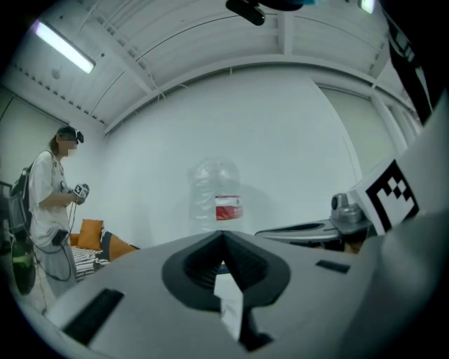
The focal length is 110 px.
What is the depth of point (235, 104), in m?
0.887
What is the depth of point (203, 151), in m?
0.840
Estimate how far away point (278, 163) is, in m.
0.670
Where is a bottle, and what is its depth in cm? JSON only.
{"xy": [215, 200], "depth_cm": 41.7}
